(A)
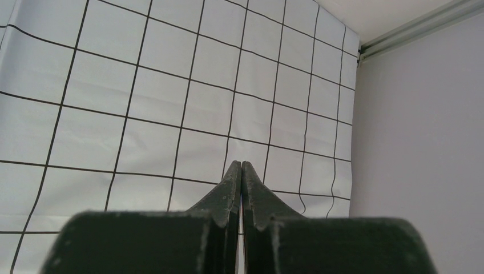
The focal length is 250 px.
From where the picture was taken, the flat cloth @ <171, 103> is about 0.391 m away.
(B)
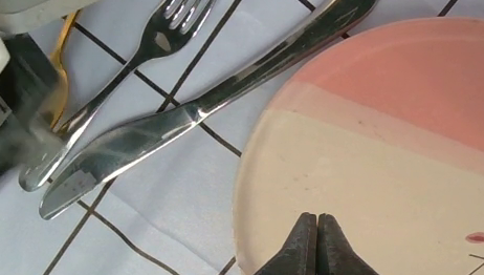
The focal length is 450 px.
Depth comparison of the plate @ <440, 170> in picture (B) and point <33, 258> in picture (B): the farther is point <33, 258> in picture (B).
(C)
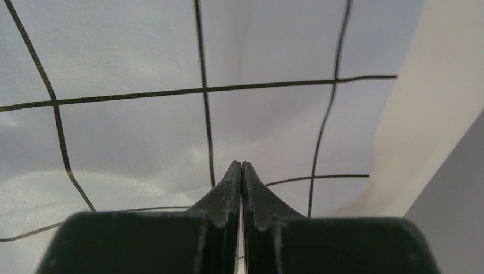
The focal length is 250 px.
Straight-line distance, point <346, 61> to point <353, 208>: 0.151 m.
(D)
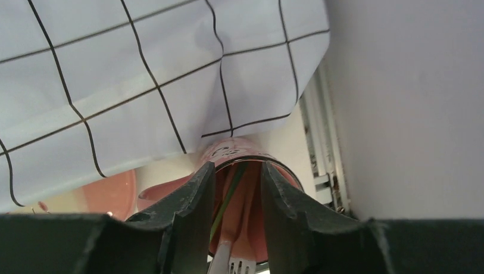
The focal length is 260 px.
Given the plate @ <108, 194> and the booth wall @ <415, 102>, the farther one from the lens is the plate.
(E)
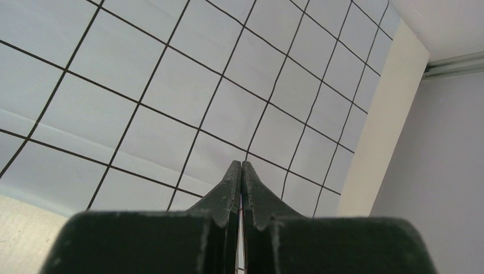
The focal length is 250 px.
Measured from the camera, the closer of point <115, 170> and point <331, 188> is point <115, 170>.
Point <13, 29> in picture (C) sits 0.116 m from the camera.
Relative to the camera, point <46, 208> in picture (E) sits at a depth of 0.263 m.
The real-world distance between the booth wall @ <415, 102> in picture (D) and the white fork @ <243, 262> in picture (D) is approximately 0.203 m.
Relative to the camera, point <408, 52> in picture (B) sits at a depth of 0.208 m.
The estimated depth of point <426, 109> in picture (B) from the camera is 0.213 m.
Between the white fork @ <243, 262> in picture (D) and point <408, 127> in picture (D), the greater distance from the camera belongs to point <408, 127> in picture (D).
